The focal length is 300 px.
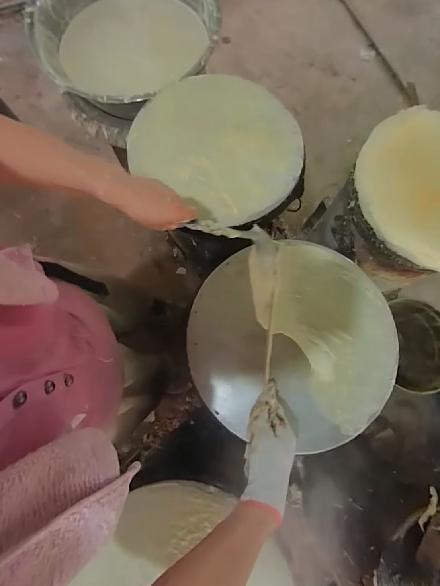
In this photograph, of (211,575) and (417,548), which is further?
(417,548)

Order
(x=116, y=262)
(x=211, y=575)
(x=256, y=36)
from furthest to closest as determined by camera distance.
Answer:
(x=256, y=36) > (x=116, y=262) > (x=211, y=575)

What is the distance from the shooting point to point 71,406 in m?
0.318

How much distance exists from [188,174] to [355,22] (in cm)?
185.1

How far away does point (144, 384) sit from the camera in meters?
0.664

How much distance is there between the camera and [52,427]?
281 mm

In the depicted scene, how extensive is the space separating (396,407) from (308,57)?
74.63 inches

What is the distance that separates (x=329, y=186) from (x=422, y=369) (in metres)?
0.931

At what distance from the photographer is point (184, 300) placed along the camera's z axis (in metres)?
1.328

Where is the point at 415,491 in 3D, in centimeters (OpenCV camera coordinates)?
(43.1, 43.0, 64.5)

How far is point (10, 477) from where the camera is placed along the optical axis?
202 millimetres

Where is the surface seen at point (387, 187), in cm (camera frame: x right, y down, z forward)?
(38.5, -24.2, 64.1)

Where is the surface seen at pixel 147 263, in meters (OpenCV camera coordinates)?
(-0.331, -0.147, 1.430)

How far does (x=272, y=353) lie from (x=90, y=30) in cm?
116.0

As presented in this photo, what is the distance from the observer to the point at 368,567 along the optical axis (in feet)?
1.949

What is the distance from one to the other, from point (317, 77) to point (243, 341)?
1.753 meters

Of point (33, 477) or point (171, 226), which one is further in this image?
point (171, 226)

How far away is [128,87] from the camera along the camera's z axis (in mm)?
944

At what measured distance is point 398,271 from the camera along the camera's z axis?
2.384 ft

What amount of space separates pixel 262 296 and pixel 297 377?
0.159 metres

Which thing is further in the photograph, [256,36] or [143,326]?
[256,36]

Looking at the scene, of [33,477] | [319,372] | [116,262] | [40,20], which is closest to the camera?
[33,477]

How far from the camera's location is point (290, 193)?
2.087 ft
